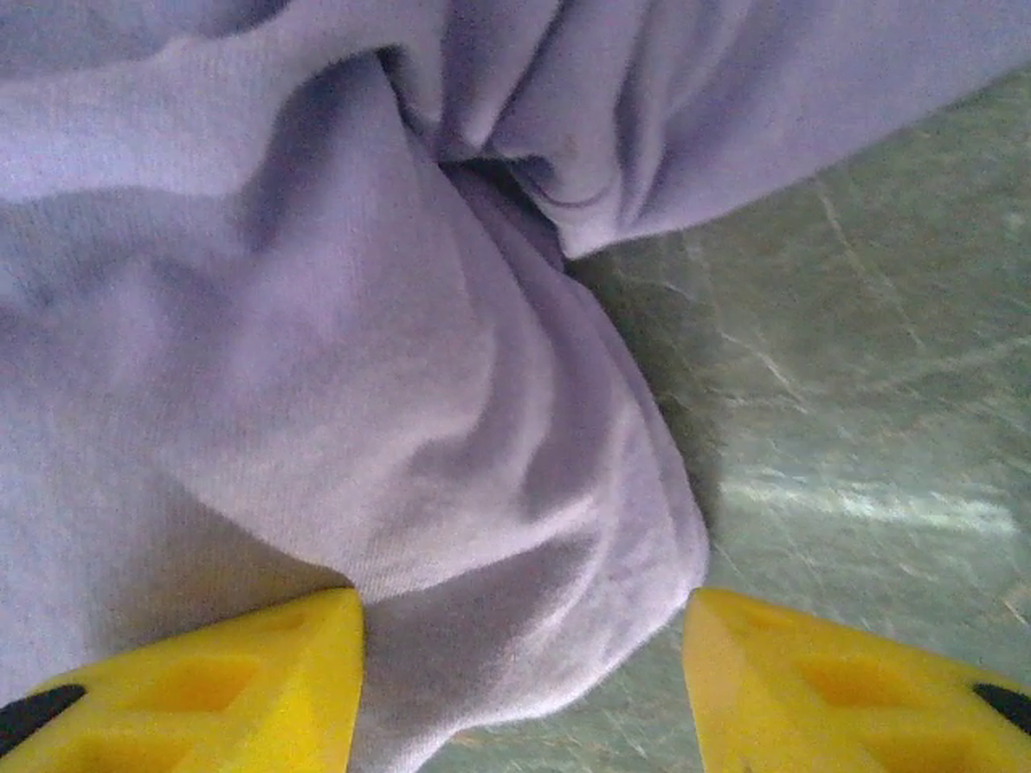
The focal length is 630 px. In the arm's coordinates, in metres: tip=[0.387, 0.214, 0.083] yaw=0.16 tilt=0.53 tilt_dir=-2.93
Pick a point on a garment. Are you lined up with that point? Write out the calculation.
Garment: pixel (306, 361)
Spot straight below the gripper: (583, 539)
Offset right in the image ≈ -0.026 m
Offset up in the image ≈ 0.041 m
Image right, in the arm's axes = (cos(yaw), sin(yaw)) = (cos(0.16), sin(0.16)) = (0.987, 0.159)
Image up, in the arm's axes = (-sin(yaw), cos(yaw)) = (-0.159, 0.987)
Move = offset right * image right + offset up * image up = -0.026 * (0.987, 0.159) + 0.041 * (-0.159, 0.987) = (-0.032, 0.036) m
Goal = tip + move = (0.387, 0.214) + (-0.032, 0.036) = (0.355, 0.250) m
Distance to move = sqrt((-0.032)^2 + 0.036^2) = 0.048 m
Lined up (within 0.02 m)? 0.048 >= 0.02, so no
